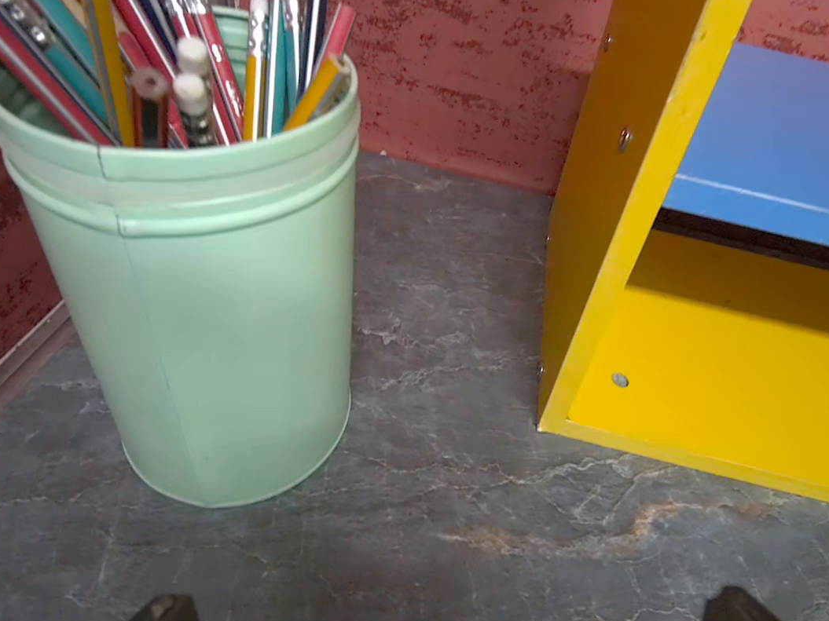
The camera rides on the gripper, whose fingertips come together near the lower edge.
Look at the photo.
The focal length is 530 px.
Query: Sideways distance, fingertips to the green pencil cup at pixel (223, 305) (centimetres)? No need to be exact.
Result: 7 centimetres to the left.
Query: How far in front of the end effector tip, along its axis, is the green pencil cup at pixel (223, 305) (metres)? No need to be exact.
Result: 0.08 metres.
